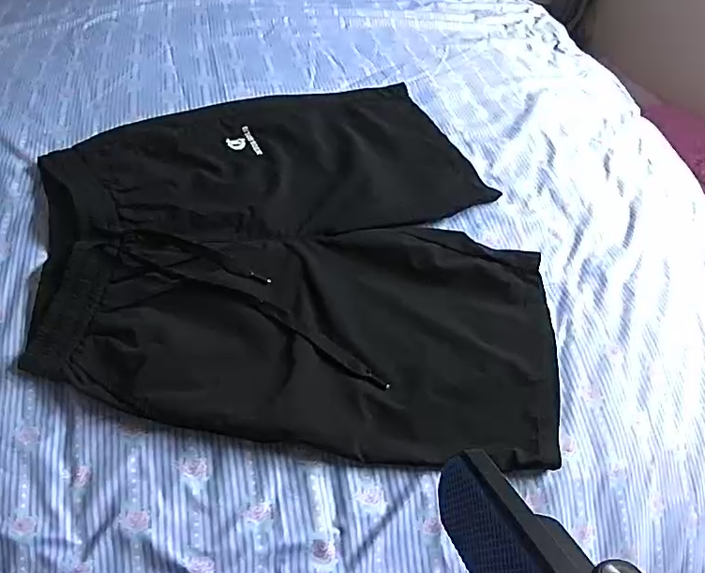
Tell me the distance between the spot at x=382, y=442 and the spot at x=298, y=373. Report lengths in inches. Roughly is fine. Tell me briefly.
distance from the spot at x=382, y=442 to the spot at x=298, y=373 is roughly 4 inches
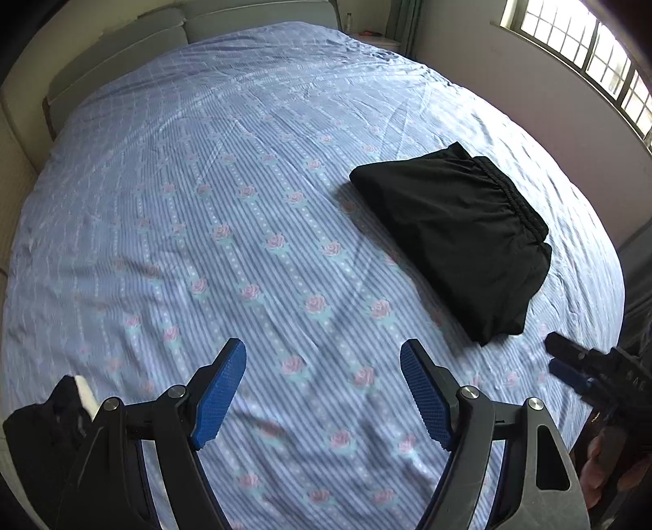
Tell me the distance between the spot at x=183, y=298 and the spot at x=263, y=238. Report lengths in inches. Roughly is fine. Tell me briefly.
distance from the spot at x=183, y=298 to the spot at x=263, y=238 is roughly 5 inches
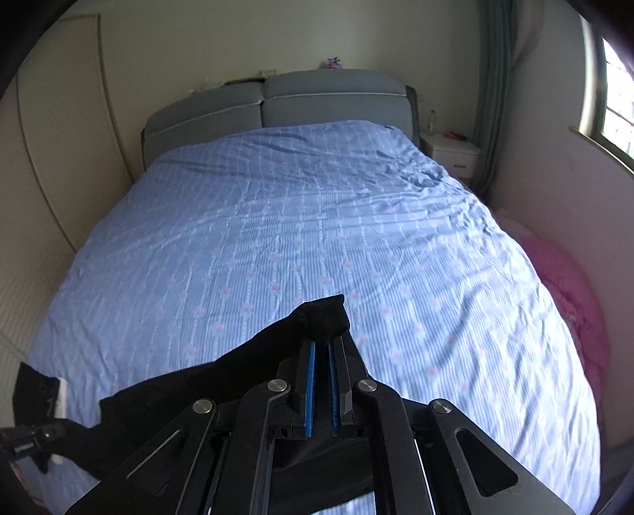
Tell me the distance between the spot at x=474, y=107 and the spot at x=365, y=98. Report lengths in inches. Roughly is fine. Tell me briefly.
distance from the spot at x=474, y=107 to the spot at x=365, y=98 is roughly 32 inches
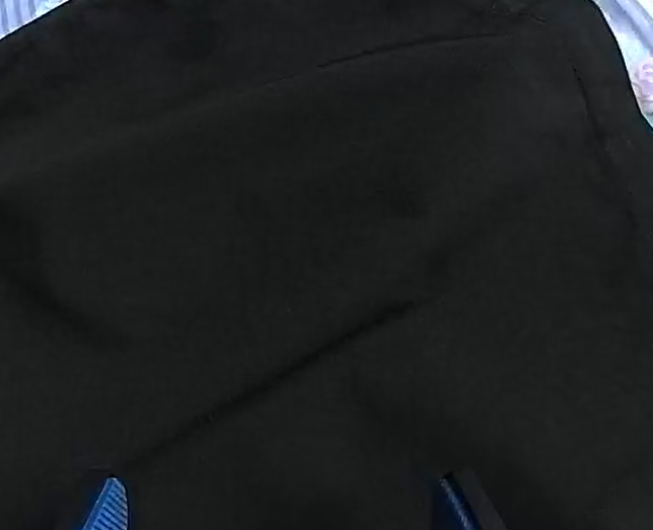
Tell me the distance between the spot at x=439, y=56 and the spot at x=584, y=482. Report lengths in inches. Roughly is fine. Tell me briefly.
distance from the spot at x=439, y=56 to the spot at x=584, y=482 is roughly 5 inches
